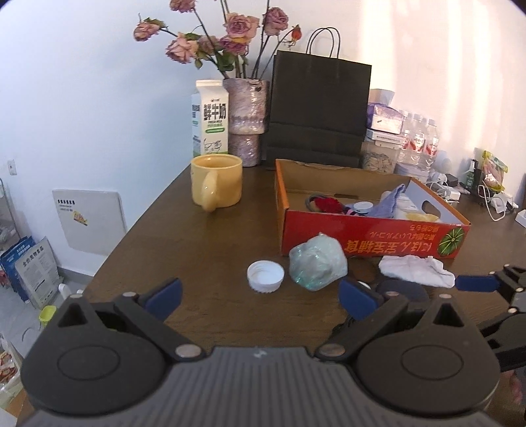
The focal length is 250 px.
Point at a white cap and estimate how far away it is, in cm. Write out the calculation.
Pixel: (265, 277)
Edges: (246, 276), (284, 276)
Apparent size = 284 - 246 = 38 px
Physical size: about 4.2 cm
Depth = focal length * physical size / apparent size = 250 * 4.2 / 38 = 27.6 cm
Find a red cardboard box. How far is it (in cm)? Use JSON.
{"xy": [371, 230], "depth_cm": 30.3}
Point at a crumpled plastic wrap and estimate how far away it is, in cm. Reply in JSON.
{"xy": [317, 265], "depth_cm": 25.3}
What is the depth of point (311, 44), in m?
0.576
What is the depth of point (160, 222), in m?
0.387
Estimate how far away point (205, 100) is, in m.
0.516
